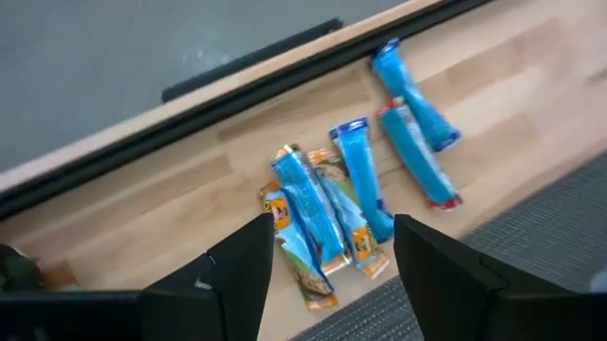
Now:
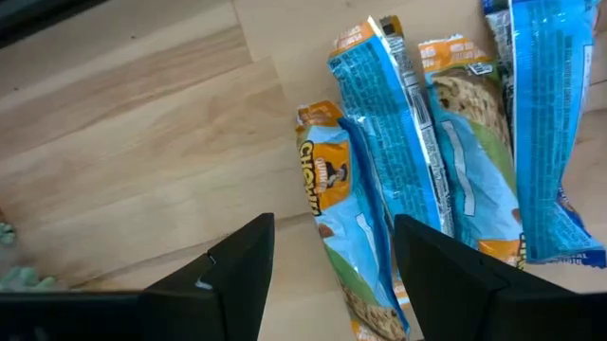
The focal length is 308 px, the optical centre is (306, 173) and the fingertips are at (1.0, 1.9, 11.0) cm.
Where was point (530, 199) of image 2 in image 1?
[366, 207]
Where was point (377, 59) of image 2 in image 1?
[291, 161]
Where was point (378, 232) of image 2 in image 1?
[307, 239]
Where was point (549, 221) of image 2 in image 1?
[377, 216]
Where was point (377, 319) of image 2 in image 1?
[315, 283]
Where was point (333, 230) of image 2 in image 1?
[285, 240]
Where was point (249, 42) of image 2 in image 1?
[231, 161]
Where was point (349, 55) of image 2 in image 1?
[279, 161]
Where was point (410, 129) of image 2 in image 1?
[311, 188]
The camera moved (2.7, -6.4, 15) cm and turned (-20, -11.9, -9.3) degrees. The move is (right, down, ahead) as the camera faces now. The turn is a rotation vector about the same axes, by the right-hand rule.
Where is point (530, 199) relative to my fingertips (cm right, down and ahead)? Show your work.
Match in image 1: (366, 207)
Lens distortion: small
With the camera's turn undone = (366, 207) rotated by (20, 11.9, 9.3) degrees = (441, 113)
Parallax in x = 441 - 530 = -89 px
Pixels from centre = 441 - 306 = 135 px
Depth = (focal length * move right - pixels from centre * move ahead) / parallax = (308 * 2.7 - 135 * 15) / (-89) = (831.6 - 2025) / (-89) = -1193.4 / (-89) = 13.4 cm
Right of the camera: about 9.9 cm
Down from the camera: about 1.1 cm
Offset = (right, down, depth) - fingertips = (9.9, 1.1, 13.4) - (1.0, 1.9, 11.0) = (8.9, -0.8, 2.4) cm
Between the fingers? no
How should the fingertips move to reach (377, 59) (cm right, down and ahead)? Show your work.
Match in image 1: (291, 161)
Lens distortion: small, but the parallax is too slight for a reliable depth
Depth by eye: about 13.1 cm
Right of the camera = (x - centre x) * depth / focal length = (377 - 306) * 13.1 / 308 = 3.0 cm
Down from the camera = (y - centre y) * depth / focal length = (59 - 173) * 13.1 / 308 = -4.8 cm
Offset = (right, down, depth) - fingertips = (3.0, -4.8, 13.1) - (1.0, 1.9, 11.0) = (2.0, -6.7, 2.1) cm
Between the fingers? no
